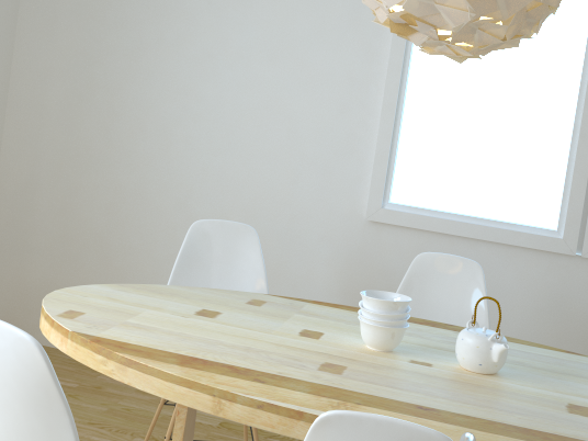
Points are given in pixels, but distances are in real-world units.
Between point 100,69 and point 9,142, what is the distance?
1.99 feet

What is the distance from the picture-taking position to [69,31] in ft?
15.5

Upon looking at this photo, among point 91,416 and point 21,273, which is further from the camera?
point 21,273

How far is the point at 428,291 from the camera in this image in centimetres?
372

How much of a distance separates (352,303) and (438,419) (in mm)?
2197

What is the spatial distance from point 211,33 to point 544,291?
1.93 metres

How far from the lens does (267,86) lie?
4.50 metres

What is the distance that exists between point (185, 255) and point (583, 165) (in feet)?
5.74

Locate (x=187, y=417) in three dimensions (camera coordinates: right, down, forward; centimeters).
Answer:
(-31, 57, 290)

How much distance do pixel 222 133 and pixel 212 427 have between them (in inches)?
53.0

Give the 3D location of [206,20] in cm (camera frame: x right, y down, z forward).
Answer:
(-41, -95, 454)

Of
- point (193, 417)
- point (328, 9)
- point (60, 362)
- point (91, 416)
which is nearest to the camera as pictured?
point (193, 417)

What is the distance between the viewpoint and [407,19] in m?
2.45

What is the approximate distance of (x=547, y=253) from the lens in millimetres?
4273

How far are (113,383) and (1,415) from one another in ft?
8.20

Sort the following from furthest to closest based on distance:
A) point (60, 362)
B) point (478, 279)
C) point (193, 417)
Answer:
point (60, 362) > point (478, 279) > point (193, 417)

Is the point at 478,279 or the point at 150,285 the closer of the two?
the point at 150,285

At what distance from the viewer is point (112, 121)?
4706 millimetres

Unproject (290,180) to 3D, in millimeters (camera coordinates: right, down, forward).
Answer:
(-18, -188, 4519)

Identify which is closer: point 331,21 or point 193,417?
point 193,417

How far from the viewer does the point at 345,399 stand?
2359 mm

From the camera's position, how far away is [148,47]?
182 inches

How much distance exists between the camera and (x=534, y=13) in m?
2.44
